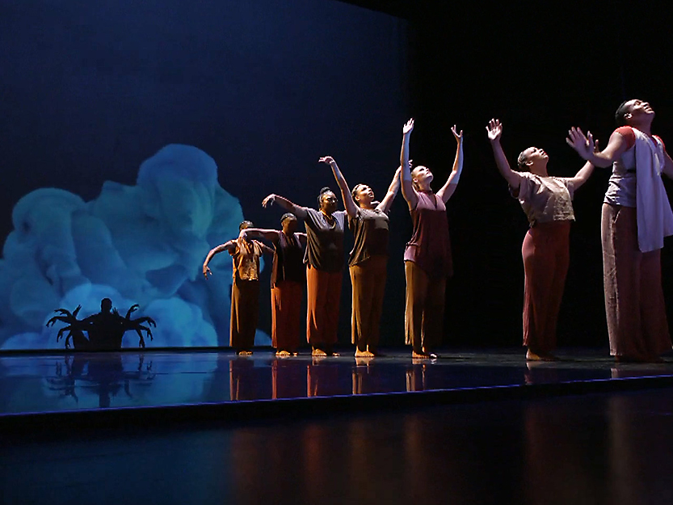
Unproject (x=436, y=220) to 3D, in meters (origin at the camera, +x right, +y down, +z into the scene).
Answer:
(0.83, -0.26, 5.87)

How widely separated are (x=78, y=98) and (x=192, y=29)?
74.4 inches

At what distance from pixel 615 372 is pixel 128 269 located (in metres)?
7.50

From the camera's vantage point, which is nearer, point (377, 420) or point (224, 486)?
point (224, 486)

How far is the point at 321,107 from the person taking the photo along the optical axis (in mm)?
10812

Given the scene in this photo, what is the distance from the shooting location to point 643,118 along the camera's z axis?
460 centimetres

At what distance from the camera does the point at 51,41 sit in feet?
31.7

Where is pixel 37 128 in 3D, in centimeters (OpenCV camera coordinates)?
(-393, -164, 954)

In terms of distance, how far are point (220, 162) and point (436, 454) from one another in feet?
29.5

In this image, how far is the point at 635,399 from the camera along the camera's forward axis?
8.97 ft

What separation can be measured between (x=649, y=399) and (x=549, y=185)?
2.62m

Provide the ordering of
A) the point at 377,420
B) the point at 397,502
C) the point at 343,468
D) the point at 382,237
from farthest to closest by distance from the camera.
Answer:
the point at 382,237 > the point at 377,420 > the point at 343,468 > the point at 397,502

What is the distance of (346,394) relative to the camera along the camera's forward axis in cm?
258

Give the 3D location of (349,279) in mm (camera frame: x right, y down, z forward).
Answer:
(200, 409, 10937)

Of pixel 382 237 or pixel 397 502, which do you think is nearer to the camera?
pixel 397 502

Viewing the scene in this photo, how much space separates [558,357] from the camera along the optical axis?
526 cm

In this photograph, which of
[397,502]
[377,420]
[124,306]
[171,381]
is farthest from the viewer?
[124,306]

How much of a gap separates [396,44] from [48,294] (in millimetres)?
6284

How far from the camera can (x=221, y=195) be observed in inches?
405

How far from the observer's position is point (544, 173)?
5.32 m

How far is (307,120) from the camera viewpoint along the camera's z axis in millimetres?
10726

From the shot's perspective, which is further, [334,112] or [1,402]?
[334,112]

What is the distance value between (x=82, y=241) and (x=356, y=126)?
431 centimetres
